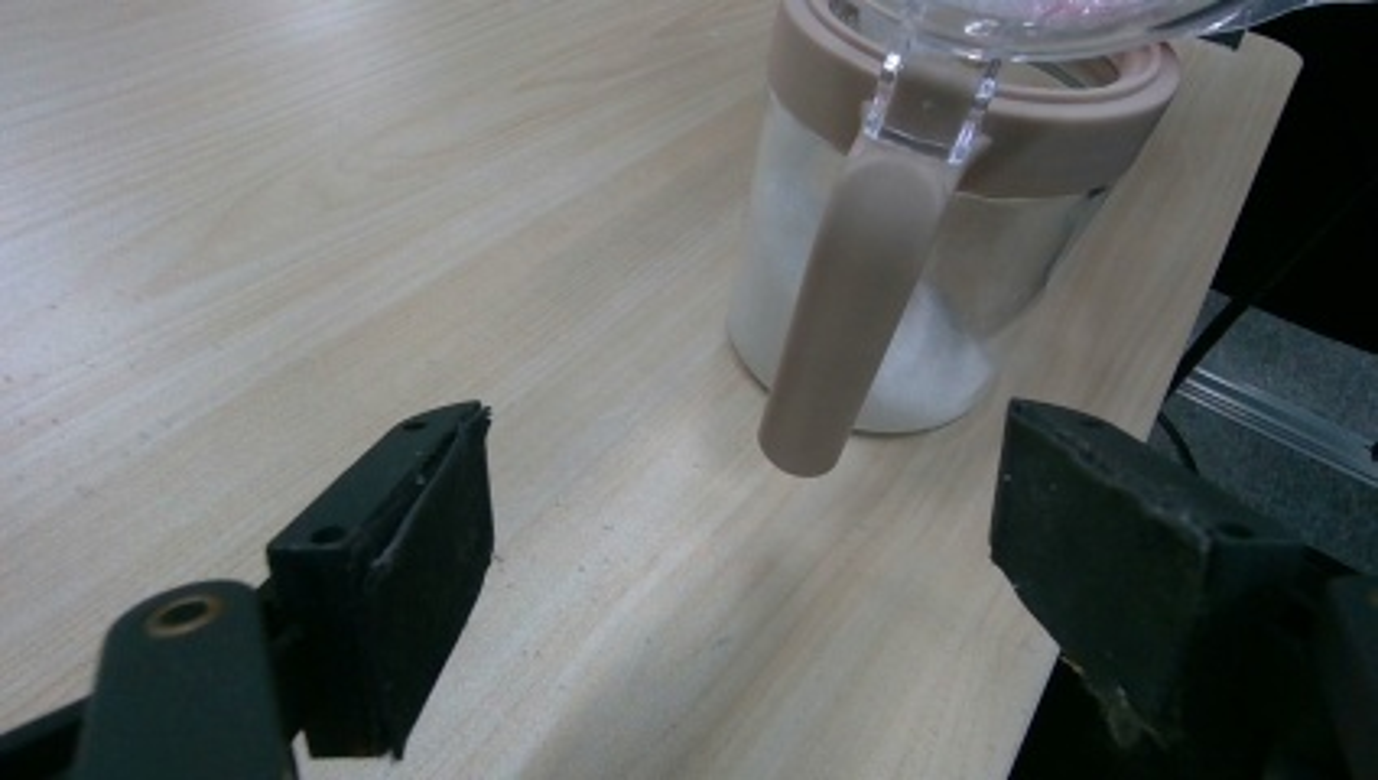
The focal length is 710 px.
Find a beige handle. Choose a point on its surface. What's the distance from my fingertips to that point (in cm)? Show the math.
Where the fingertips would meet: at (753, 430), depth ≈ 11.2 cm
Beige handle: at (892, 193), depth ≈ 10.9 cm
Forward = object depth - fingertip depth = 10.9 - 11.2 = -0.3 cm
Right of the fingertips ≈ 2.1 cm
Down from the fingertips ≈ -3.7 cm
Distance = √(forward² + right² + down²) = √((-0.3)² + 2.1² + (-3.7)²) = 4.3 cm
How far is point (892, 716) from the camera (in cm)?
14.1
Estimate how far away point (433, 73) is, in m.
0.293
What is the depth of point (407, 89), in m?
0.282
